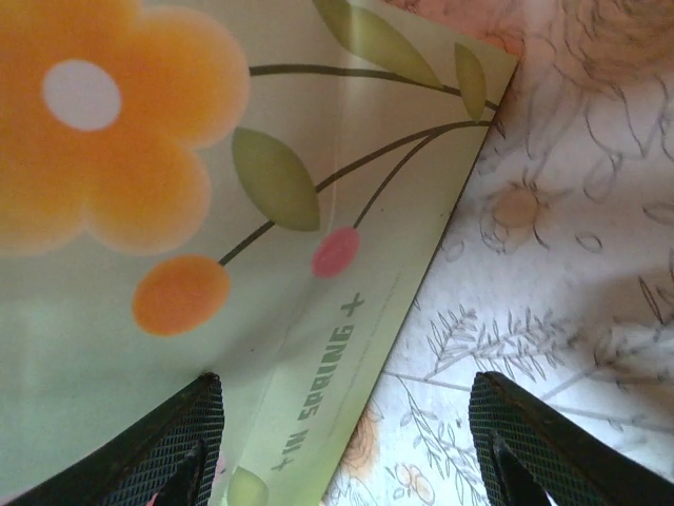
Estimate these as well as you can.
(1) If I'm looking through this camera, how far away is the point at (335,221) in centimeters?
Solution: 9.5 centimeters
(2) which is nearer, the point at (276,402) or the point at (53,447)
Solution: the point at (53,447)
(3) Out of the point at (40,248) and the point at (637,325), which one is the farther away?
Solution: the point at (637,325)
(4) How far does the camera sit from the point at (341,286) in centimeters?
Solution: 10.9 centimeters
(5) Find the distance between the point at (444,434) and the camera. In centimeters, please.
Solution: 12.9 centimeters
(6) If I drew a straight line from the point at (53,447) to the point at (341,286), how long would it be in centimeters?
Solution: 7.0 centimeters
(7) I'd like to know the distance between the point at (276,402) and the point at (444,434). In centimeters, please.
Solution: 5.4 centimeters
